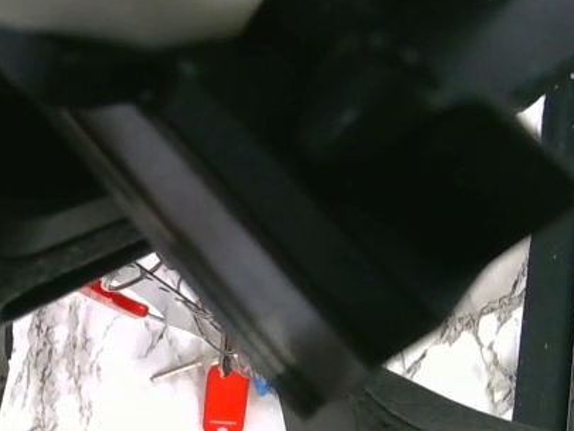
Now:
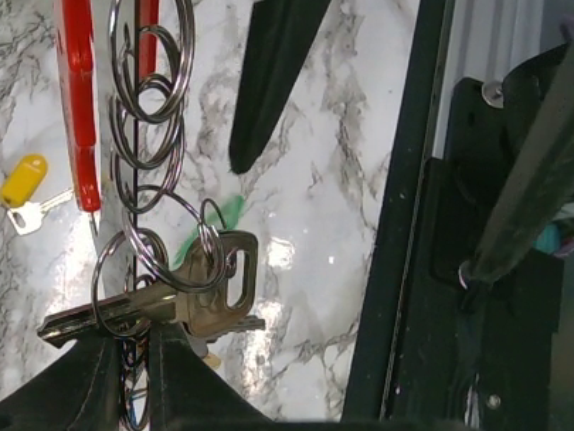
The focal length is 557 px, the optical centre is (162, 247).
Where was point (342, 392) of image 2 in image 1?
[511, 378]
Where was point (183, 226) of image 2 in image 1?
hidden
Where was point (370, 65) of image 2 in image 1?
out of view
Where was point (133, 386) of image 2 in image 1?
moved
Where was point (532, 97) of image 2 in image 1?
out of view
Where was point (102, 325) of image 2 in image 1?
on the gripper
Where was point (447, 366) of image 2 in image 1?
out of view
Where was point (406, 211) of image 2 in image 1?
out of view
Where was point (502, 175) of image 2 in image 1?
out of view
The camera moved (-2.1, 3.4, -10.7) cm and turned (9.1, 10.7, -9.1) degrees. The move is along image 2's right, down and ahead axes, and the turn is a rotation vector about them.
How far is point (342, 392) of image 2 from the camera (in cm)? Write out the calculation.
Same point in image 1: (511, 378)
Lens distortion: small
With the camera's turn undone = (511, 378) rotated by (-9.1, -10.7, 9.1) degrees = (365, 504)
Shift in y = 504 - 392 = 112 px
Pixels from centre = 504 - 247 = 257 px
Depth = (focal length * move down - pixels from centre * move ahead) / shift = (557 * 3.4 - 257 * (-10.7)) / 112 = (1893.8 - (-2749.9)) / 112 = 4643.7 / 112 = 41.5 cm
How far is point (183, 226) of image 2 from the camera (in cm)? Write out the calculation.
Same point in image 1: hidden, so can't triangulate
Estimated depth ~ 43.3 cm
